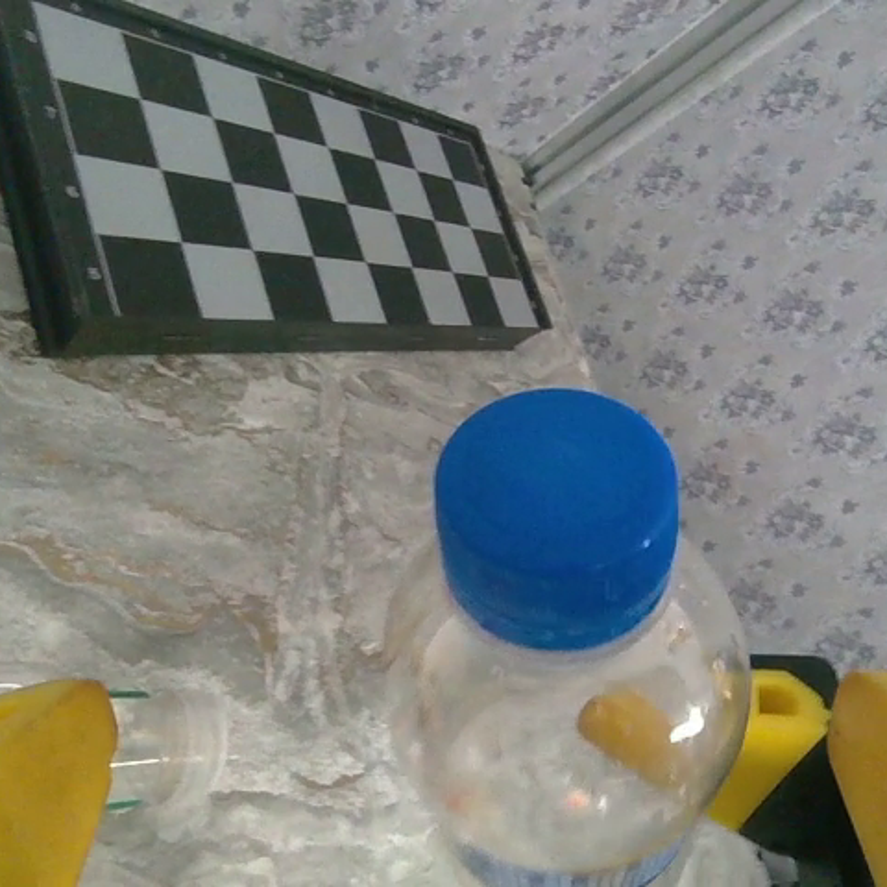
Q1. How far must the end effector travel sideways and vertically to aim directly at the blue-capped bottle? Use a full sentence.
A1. The lateral and vertical move bringing the gripper in line with the blue-capped bottle is 1.0 cm right and 1.7 cm up.

